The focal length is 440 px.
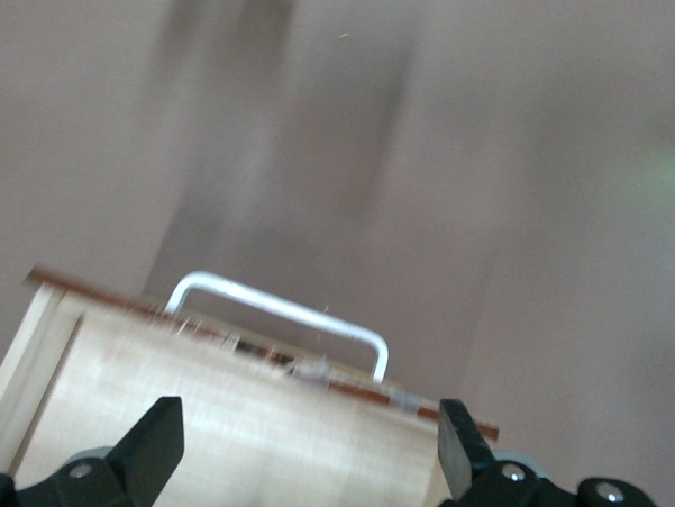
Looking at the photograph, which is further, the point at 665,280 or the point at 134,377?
the point at 665,280

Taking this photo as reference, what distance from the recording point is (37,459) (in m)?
0.323

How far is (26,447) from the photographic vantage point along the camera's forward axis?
12.72 inches

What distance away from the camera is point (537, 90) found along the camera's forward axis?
52.0cm

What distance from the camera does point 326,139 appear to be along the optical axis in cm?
49.1

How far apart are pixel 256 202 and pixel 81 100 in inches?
8.77

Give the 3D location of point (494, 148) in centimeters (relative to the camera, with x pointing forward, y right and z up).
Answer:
(50.6, 18.3, 12.2)

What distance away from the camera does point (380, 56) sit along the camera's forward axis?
20.03 inches

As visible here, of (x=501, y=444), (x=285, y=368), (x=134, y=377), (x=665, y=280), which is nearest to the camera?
(x=285, y=368)

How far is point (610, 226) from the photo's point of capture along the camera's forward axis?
0.507 m

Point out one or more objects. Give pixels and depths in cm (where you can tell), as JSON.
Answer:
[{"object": "tray", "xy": [234, 415], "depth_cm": 34.1}, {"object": "handle", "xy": [277, 309]}]

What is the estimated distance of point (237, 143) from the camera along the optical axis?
0.483 m

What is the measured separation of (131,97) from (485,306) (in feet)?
1.493

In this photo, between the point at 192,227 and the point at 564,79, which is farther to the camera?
the point at 564,79

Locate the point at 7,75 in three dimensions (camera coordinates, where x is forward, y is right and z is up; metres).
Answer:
(0.472, -0.359, 0.193)

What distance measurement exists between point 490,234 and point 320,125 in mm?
228

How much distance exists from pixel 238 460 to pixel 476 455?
0.272m

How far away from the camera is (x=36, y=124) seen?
1.536 ft
